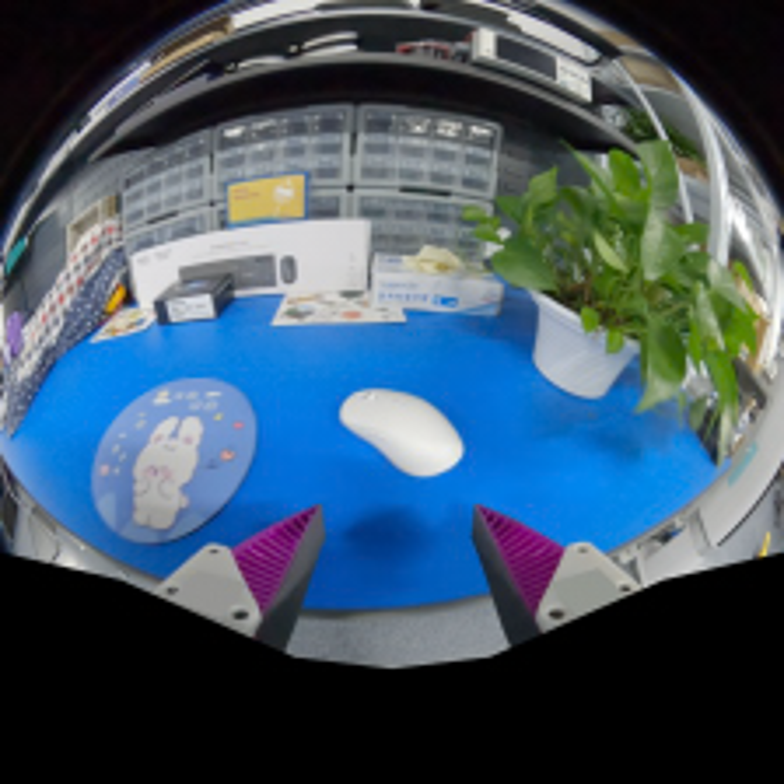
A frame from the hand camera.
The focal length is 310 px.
Where would you grab the potted green plant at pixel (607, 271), its left or right side, to pull it out toward the nearest side edge of the image?

right

Suppose the potted green plant gets bumped leftward in the photo. Does that move it toward the centre?

yes

